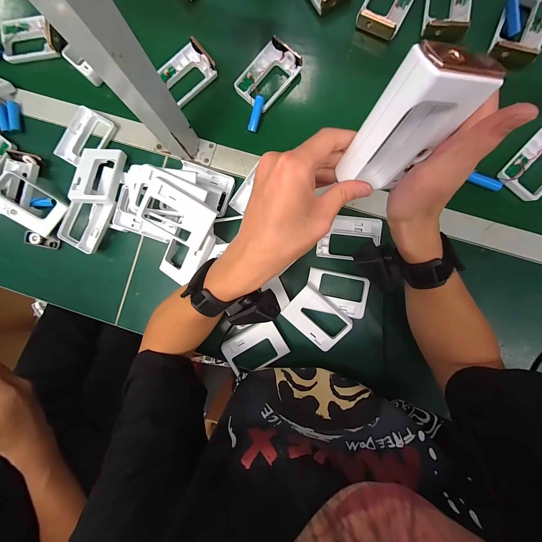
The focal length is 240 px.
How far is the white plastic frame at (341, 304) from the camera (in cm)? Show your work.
Endpoints: (307, 284), (367, 296)
Physical size ≈ 9.4 cm
Apparent size = √((367 - 307)² + (296 - 284)²) = 61 px
Distance from the camera = focal length × physical size / apparent size = 240 × 9.4 / 61 = 37.0 cm
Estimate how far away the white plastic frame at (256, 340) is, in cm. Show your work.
Endpoints: (227, 362), (279, 332)
Physical size ≈ 9.4 cm
Apparent size = √((279 - 227)² + (362 - 332)²) = 60 px
Distance from the camera = focal length × physical size / apparent size = 240 × 9.4 / 60 = 37.6 cm
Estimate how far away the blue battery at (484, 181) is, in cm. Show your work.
Endpoints: (469, 175), (501, 188)
Physical size ≈ 5.3 cm
Apparent size = √((501 - 469)² + (188 - 175)²) = 35 px
Distance from the camera = focal length × physical size / apparent size = 240 × 5.3 / 35 = 36.3 cm
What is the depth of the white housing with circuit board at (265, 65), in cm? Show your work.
Endpoints: (291, 48), (246, 101)
Physical size ≈ 11.3 cm
Apparent size = √((291 - 246)² + (101 - 48)²) = 70 px
Distance from the camera = focal length × physical size / apparent size = 240 × 11.3 / 70 = 38.7 cm
